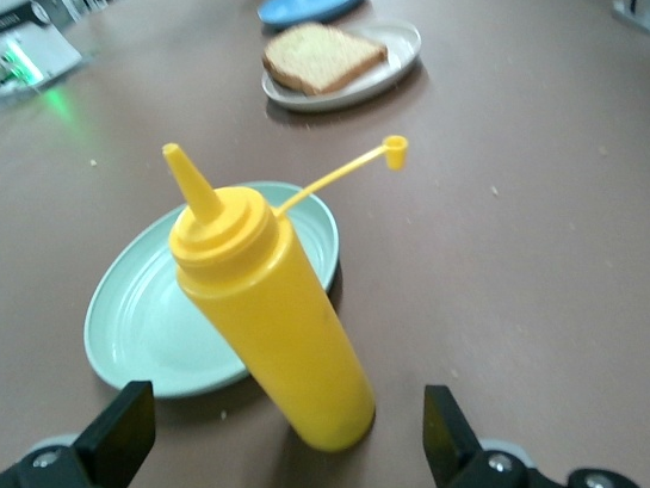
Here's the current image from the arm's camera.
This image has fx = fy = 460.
(1) Work out how far the gripper fingertips are from the pale green plate located at (143,320). Roughly is fine.
Solution: approximately 22 cm
(2) How far away is the yellow squeeze bottle located at (273,320) from the hand's fingertips? Roughly is fine.
Solution: approximately 3 cm
